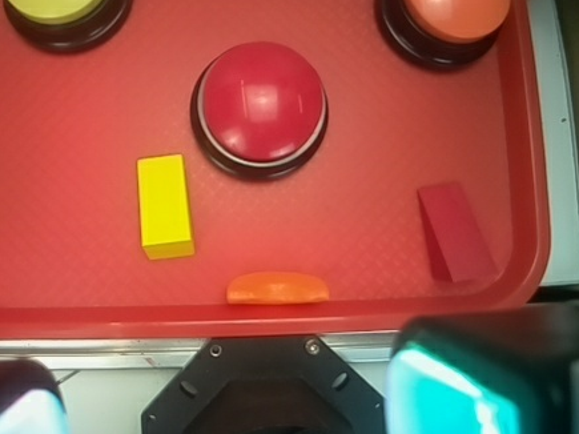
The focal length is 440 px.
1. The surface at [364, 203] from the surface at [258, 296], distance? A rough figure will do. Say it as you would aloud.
Ninety-five millimetres.
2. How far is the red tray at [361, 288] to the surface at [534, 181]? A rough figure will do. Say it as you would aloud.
One hundred thirty-six millimetres.
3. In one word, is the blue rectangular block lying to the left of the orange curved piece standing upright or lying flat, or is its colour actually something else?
Yellow
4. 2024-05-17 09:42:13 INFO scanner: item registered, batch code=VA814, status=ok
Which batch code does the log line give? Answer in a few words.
VA814
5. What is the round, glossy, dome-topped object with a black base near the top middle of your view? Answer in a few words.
A red push button
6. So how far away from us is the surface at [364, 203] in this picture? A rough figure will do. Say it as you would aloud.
Three hundred one millimetres.
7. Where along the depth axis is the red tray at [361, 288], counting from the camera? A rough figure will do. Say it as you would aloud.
Two hundred ninety-five millimetres.
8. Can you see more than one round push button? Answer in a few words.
Yes, more than one.
